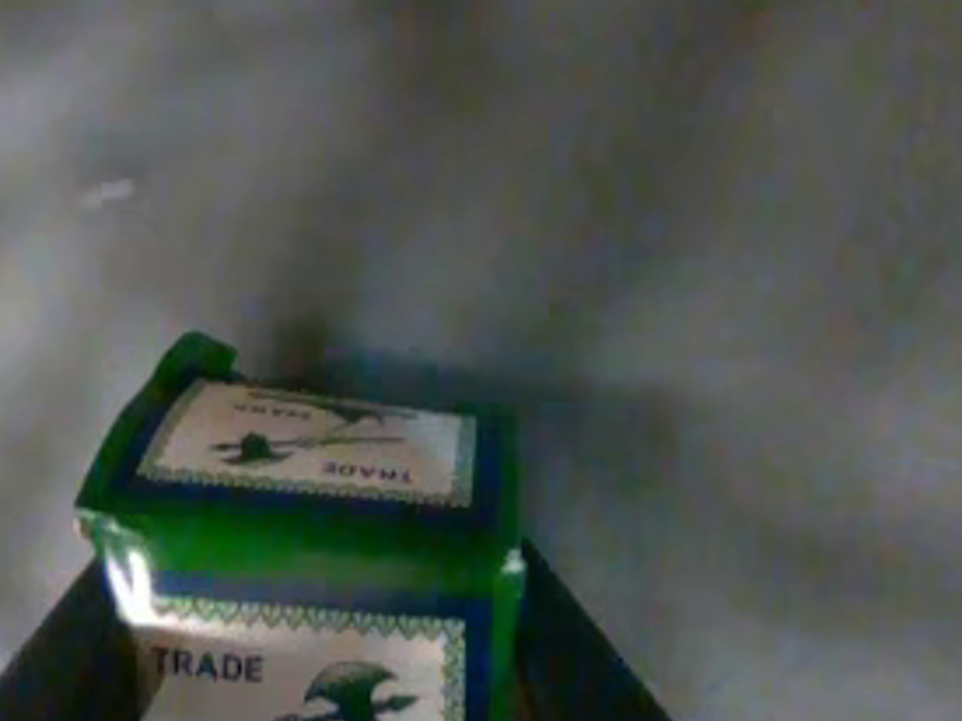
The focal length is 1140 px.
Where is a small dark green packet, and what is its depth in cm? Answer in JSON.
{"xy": [299, 519], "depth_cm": 7.3}
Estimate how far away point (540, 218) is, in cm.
10.1
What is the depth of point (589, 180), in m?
0.099
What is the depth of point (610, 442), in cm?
10.5
